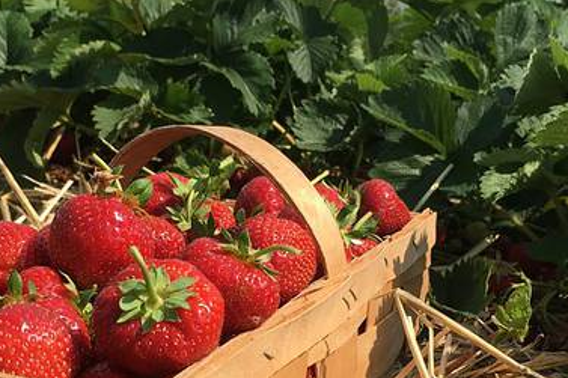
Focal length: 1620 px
the basket handle at x=265, y=164 range from camera (centimetres) ... 74.9
the strawberry at x=157, y=318 / the basket handle at x=265, y=164 distance (centimetres) ... 12.8
